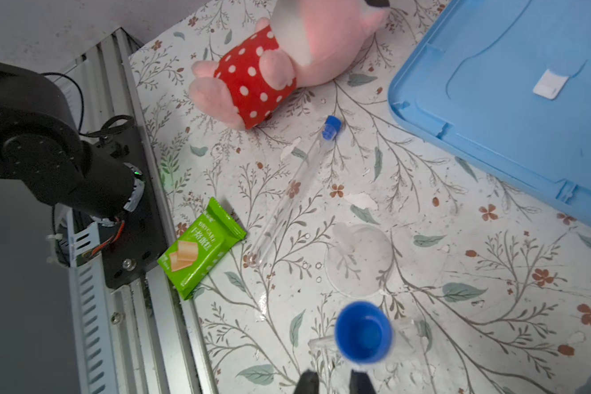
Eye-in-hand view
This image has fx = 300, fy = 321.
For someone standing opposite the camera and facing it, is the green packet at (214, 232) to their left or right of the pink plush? Right
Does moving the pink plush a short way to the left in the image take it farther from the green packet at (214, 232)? No
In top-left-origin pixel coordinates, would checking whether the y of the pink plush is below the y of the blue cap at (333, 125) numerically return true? Yes
